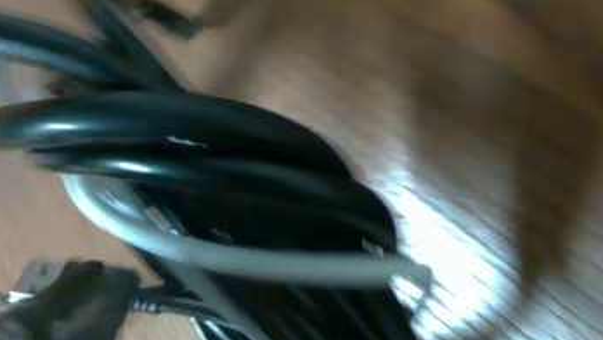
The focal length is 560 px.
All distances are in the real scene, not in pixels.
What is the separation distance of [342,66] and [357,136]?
0.018 metres

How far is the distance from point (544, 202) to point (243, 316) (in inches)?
2.63

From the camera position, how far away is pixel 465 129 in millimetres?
124

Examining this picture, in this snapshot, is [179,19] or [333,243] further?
[179,19]

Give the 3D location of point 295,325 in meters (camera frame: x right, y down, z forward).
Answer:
(-0.001, 0.025, 0.093)

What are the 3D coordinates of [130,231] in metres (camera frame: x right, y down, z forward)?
(-0.025, 0.009, 0.088)

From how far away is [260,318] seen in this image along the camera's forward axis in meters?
0.092

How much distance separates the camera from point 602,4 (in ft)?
0.342

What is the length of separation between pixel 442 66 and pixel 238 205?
6.4cm

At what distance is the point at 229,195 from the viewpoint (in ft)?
0.273

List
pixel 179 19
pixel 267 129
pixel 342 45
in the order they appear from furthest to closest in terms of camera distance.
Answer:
pixel 179 19, pixel 342 45, pixel 267 129

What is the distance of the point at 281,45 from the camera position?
15.3 centimetres

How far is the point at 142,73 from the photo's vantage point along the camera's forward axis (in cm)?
9.1

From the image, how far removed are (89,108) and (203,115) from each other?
0.015 metres

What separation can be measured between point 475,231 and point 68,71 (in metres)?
0.089

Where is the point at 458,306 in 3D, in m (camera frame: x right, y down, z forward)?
(0.037, 0.031, 0.131)

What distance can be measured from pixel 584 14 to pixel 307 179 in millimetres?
68

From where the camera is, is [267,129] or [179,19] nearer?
[267,129]

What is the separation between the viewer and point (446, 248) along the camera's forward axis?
0.131m

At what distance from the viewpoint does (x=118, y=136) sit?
0.258ft

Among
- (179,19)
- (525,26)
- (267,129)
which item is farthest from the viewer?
(179,19)

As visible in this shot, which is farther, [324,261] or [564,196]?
[564,196]

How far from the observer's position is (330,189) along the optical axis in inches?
3.45
